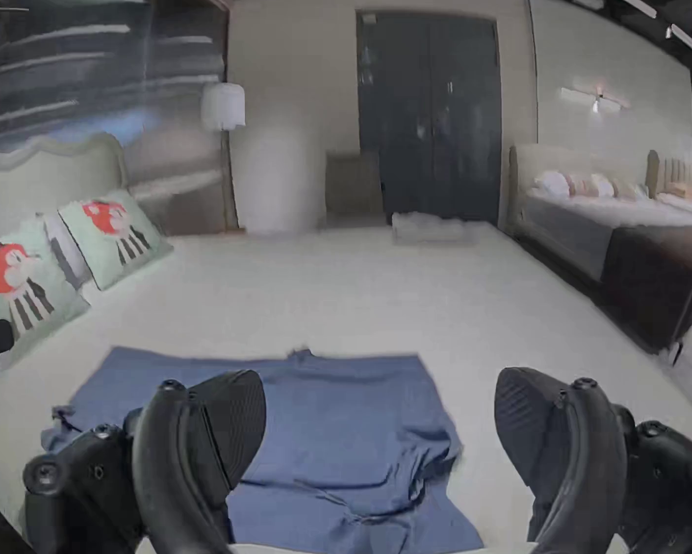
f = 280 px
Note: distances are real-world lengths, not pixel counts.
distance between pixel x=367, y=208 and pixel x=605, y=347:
160.9cm.
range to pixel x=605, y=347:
36.3cm.
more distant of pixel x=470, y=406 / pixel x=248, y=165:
Pixel x=248, y=165.
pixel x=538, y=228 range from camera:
200.0cm.
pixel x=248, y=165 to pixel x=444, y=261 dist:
245.2cm.
